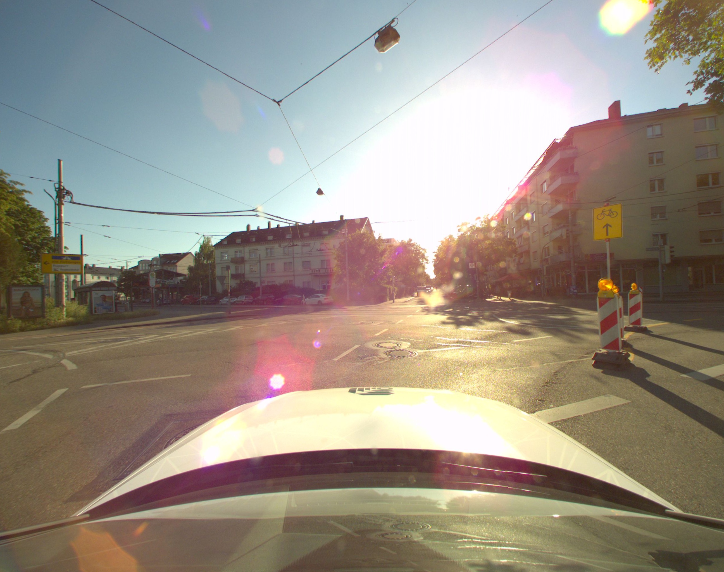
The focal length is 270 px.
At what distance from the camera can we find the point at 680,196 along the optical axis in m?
26.5

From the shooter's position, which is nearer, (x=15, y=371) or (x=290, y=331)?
(x=15, y=371)

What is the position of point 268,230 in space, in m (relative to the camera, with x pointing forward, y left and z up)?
(66.17, 23.96, 13.02)

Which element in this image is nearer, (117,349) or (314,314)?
(117,349)

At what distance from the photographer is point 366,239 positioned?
39.2 metres

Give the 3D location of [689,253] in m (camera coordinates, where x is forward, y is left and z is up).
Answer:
(26.30, -31.34, 2.94)

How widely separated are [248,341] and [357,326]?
4.16 metres

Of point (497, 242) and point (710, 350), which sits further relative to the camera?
point (497, 242)

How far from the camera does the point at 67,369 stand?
5.29m

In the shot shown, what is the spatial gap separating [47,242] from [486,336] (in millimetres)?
45113

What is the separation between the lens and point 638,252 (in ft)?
89.5

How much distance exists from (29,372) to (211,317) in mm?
13506

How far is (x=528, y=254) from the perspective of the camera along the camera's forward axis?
138ft

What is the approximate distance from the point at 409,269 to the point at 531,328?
2598 inches

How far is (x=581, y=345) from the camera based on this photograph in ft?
22.0

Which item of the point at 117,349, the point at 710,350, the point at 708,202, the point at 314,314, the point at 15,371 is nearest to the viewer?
the point at 15,371

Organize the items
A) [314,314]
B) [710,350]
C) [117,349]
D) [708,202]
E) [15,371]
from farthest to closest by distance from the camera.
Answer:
[708,202], [314,314], [117,349], [710,350], [15,371]

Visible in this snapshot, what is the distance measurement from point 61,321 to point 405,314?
832 inches

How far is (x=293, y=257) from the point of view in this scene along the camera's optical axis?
193ft

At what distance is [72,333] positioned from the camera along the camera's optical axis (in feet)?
44.3

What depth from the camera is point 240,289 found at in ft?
177

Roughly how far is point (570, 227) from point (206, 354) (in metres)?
34.3

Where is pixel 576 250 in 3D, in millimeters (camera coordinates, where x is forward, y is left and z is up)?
(26795, -20720, 3315)
